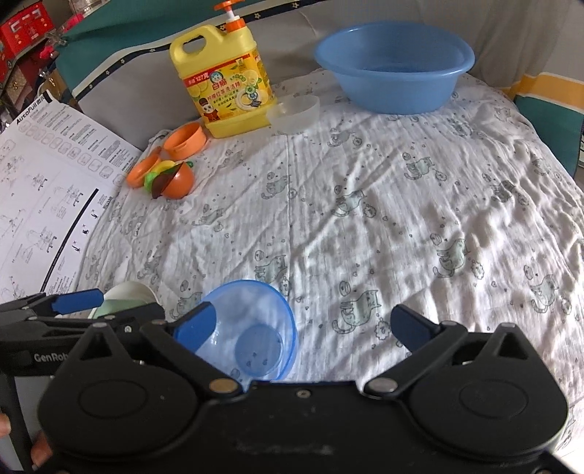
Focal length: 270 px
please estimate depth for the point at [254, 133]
45.1cm, roughly.
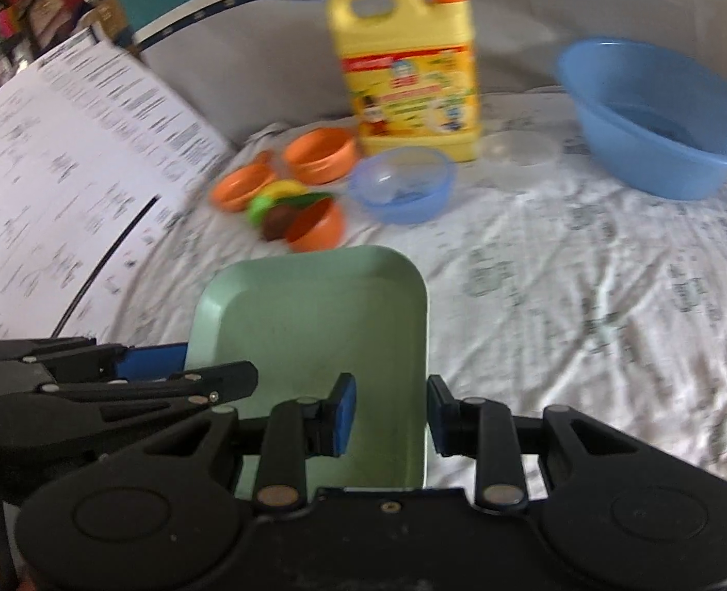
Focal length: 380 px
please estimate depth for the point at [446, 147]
41.5cm, roughly.
